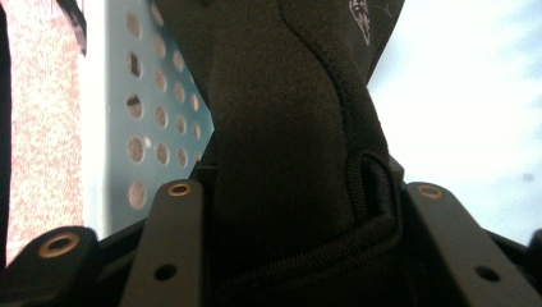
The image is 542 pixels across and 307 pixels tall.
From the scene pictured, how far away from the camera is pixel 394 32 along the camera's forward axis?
14.5 centimetres

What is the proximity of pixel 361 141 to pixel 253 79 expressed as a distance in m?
0.033

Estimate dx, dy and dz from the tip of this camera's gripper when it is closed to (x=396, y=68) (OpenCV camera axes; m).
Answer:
(0.059, -0.039, 0.033)

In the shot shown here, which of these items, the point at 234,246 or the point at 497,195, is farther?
the point at 497,195

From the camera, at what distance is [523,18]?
0.138 metres

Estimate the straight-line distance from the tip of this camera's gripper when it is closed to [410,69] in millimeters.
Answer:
83

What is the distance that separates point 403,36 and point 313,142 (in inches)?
4.40

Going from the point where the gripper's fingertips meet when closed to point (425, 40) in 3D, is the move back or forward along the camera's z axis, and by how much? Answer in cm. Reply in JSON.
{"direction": "forward", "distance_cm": 3.3}

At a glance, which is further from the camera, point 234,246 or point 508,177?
point 508,177

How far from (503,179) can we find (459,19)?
0.082m

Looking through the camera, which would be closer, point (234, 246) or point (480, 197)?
point (234, 246)

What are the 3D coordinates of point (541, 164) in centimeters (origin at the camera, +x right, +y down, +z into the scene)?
(12.8, 0.5, 13.1)

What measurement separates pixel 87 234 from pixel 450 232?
80mm

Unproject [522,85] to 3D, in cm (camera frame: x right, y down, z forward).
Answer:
(12.3, -3.4, 13.5)

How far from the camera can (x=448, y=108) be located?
0.137 meters

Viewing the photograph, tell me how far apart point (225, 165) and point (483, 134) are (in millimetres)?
133

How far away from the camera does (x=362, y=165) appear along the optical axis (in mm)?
74

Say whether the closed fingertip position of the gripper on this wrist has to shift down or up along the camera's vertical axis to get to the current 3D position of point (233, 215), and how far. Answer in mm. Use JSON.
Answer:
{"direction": "down", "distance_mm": 20}

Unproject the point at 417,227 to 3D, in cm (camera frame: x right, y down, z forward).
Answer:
(3.4, 1.7, 6.5)

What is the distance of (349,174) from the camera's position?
0.071 meters

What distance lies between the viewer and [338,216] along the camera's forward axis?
0.220 ft

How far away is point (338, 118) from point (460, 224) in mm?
37

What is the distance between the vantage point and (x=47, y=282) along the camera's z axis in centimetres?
4.9

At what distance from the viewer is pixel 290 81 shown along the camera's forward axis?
2.78 inches

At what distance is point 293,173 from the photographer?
0.069 meters
